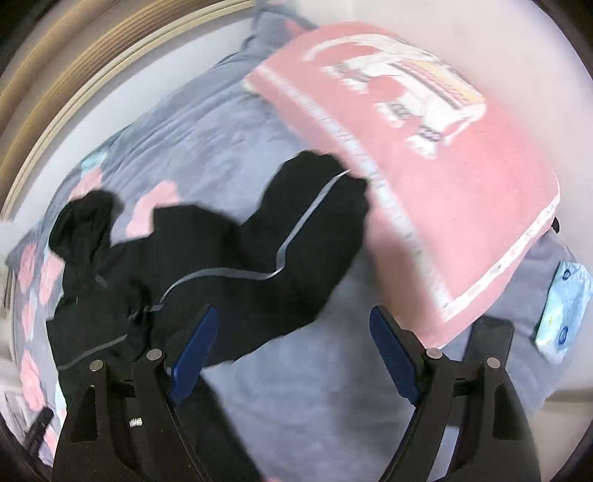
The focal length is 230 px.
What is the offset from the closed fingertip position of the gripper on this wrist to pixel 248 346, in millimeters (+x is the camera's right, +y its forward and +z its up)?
(-51, 95, -69)

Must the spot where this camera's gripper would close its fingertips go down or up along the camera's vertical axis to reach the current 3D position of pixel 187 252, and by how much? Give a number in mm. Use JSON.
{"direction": "up", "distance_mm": 30}

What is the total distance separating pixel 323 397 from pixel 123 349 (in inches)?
13.87

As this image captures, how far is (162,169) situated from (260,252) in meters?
0.368

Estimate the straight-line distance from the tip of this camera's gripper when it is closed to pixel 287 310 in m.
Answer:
0.130

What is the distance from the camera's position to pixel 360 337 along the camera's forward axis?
262 millimetres

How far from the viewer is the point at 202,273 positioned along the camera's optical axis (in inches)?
9.38

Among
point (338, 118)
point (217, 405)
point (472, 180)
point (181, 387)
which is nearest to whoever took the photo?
point (181, 387)

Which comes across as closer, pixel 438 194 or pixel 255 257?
pixel 438 194

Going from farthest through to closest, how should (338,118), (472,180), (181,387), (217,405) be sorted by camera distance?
1. (338,118)
2. (217,405)
3. (472,180)
4. (181,387)

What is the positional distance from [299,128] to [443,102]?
0.256m

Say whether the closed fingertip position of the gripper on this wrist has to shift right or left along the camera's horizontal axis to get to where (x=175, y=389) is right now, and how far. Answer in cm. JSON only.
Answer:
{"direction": "left", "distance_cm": 4.2}

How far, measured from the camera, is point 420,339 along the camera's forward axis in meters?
0.231

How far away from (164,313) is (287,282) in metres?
0.191

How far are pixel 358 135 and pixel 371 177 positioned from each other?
0.222ft

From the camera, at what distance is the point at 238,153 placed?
1.411 ft

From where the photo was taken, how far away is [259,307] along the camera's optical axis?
0.790 feet

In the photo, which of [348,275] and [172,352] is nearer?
[172,352]

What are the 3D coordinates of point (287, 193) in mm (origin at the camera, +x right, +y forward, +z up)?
(-10, 290, 69)

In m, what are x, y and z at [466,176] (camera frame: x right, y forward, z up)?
(0.198, 0.200, 0.081)

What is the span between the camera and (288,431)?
0.227 m

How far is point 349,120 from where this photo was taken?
29.0 centimetres

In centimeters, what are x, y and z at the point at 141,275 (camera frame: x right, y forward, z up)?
(-27.9, 34.3, -5.1)

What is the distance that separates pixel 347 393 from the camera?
0.236 meters

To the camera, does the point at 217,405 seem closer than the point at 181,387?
No

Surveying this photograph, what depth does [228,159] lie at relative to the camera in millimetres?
428

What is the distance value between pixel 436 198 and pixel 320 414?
296 millimetres
